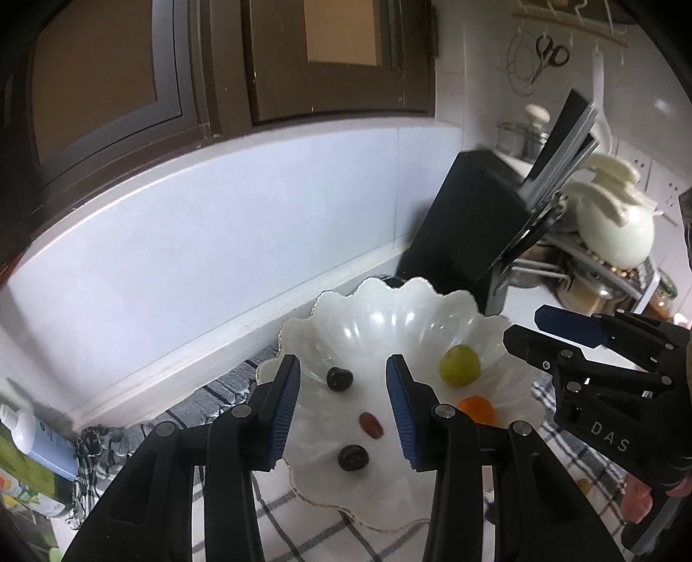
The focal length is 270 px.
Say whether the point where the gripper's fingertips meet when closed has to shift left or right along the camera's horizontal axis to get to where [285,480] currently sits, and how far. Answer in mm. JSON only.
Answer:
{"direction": "left", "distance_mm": 57}

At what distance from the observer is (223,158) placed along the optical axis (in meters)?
0.20

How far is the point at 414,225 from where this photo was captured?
1.445 feet

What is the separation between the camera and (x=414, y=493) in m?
0.19

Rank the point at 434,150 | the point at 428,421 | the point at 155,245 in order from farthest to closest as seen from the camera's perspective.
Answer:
the point at 434,150
the point at 155,245
the point at 428,421

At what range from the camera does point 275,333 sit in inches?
13.34

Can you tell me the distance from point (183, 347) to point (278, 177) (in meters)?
0.23

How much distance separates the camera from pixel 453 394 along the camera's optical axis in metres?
0.27

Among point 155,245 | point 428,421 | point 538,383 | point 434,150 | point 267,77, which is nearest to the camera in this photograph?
point 428,421

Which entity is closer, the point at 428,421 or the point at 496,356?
the point at 428,421

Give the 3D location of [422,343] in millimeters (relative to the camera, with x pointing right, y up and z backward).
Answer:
(102, -63, -323)

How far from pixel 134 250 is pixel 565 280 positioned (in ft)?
2.01

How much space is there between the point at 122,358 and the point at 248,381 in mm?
161

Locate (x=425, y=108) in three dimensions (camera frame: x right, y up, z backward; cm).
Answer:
(15.5, 34.7, -39.2)

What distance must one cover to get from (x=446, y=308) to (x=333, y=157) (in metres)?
0.23

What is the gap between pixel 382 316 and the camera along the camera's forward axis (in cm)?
33.3

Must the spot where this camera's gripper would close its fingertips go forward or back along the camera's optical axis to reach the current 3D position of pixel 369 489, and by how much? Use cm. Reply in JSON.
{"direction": "forward", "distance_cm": 6.4}

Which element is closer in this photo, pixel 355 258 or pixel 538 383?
pixel 538 383

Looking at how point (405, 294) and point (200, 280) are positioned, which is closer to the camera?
point (200, 280)

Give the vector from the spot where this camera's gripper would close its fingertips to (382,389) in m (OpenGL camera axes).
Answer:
(0.045, -0.074, -0.156)

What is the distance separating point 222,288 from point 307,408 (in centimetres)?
16.0

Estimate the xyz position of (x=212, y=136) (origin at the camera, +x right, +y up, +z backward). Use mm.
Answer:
(-154, 186, -247)

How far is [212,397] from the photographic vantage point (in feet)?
0.92

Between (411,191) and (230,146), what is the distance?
27.8cm

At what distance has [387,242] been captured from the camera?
0.42m

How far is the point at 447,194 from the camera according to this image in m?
0.28

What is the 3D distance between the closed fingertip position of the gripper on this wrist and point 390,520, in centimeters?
16.3
